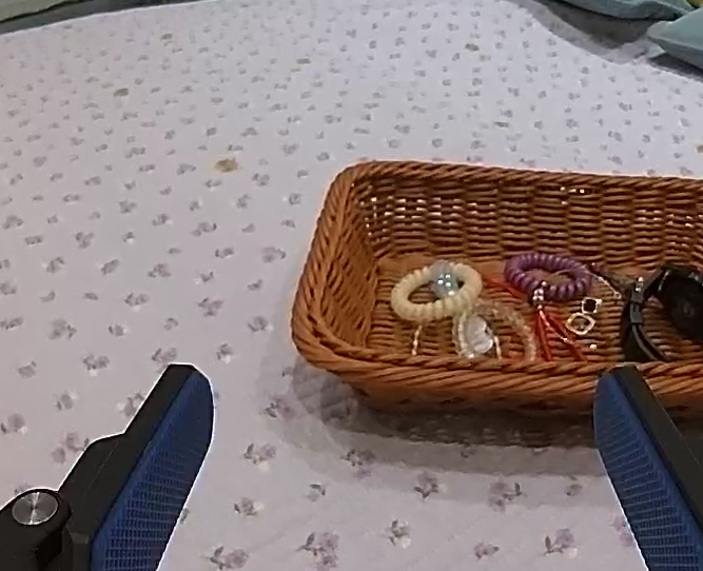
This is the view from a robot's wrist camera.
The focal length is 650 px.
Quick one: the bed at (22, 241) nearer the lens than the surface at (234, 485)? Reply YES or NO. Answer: NO.
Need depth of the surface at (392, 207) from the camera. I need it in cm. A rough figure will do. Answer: 43
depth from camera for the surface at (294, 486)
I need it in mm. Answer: 289
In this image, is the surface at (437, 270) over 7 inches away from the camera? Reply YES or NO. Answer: YES.
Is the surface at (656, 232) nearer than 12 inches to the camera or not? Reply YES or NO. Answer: NO.
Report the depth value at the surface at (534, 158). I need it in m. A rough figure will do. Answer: 0.56
